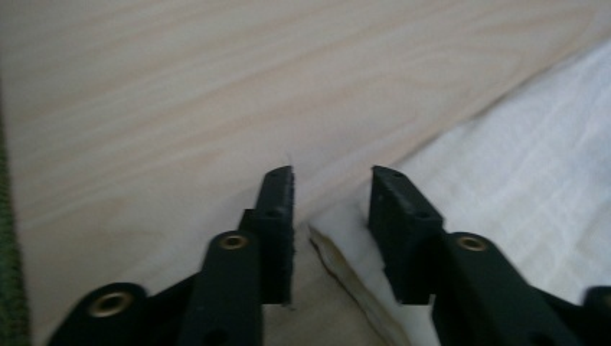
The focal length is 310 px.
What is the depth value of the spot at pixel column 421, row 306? About 8.5 cm from the camera.
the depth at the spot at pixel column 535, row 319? The spot at pixel column 535, row 319 sits about 4.9 cm away.
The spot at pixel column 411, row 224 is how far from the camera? 7.1 cm or so.
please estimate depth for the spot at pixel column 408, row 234 Maybe 7.2 cm.
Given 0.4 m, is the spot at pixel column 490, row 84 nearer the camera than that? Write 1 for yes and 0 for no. 1
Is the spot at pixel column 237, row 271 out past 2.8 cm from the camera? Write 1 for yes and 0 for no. 1
